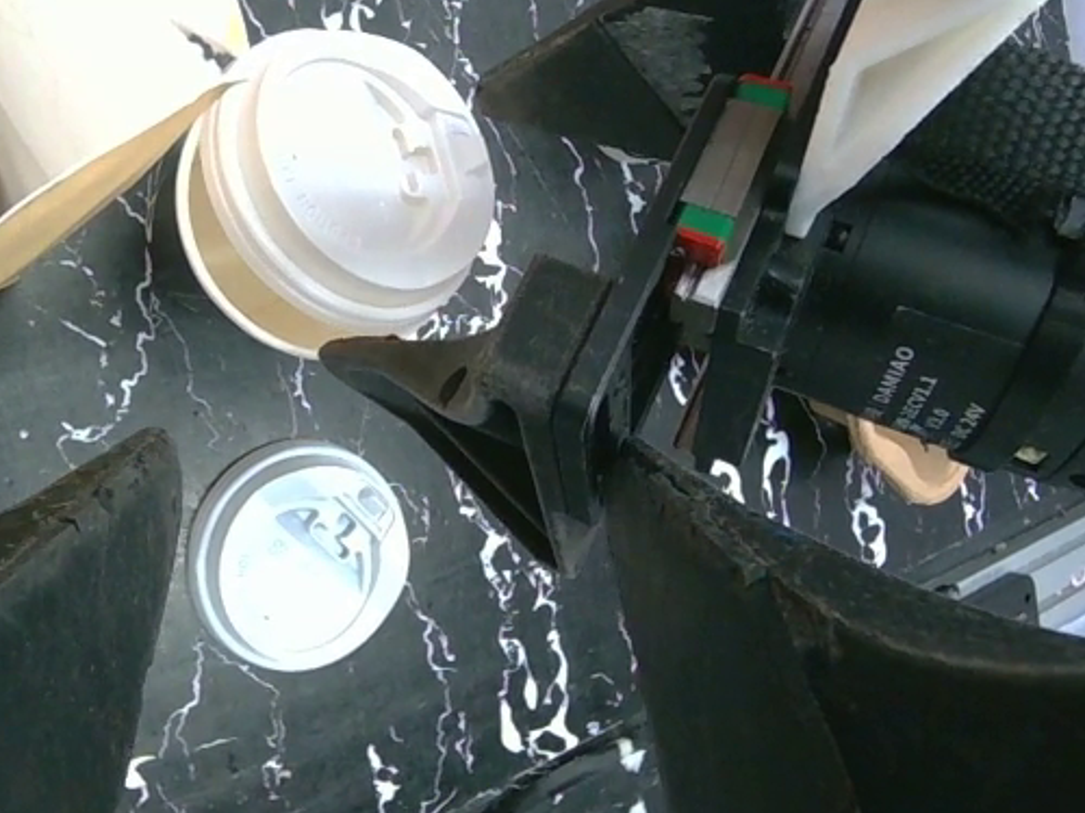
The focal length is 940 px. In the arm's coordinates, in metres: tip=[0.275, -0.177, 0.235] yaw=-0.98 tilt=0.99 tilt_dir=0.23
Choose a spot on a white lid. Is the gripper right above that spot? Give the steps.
White lid: at (348, 163)
Where the gripper would land: (112, 396)
Gap right in the picture ≈ 0.039 m
Gap up in the picture ≈ 0.068 m
Picture right, in the arm's axes = (cos(yaw), sin(yaw)) = (cos(-0.98), sin(-0.98)) = (0.557, -0.830)
Picture up, in the arm's axes = (-sin(yaw), cos(yaw)) = (0.830, 0.557)
Move = gap right * picture right + gap up * picture up = 0.039 * (0.557, -0.830) + 0.068 * (0.830, 0.557) = (0.078, 0.006) m
New position = tip + move = (0.275, -0.177) + (0.078, 0.006) = (0.353, -0.171) m
Length of the move = sqrt(0.078^2 + 0.006^2) = 0.078 m
Lined up (within 0.02 m)? 0.078 >= 0.02, so no
